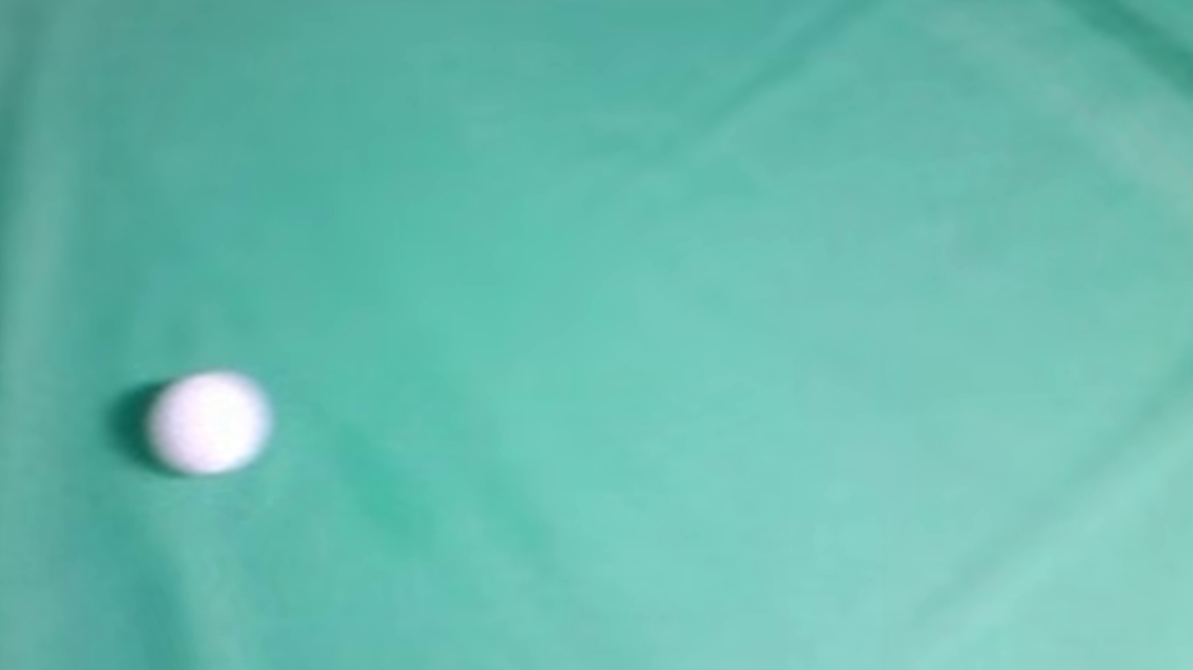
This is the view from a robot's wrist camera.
Prompt: How wide is the ball at [211, 419] where the fingers would close on it?
Response: 0.050 m.

Prompt: How far off is the ball at [211, 419] from whoever took this picture?
Response: 0.469 m.

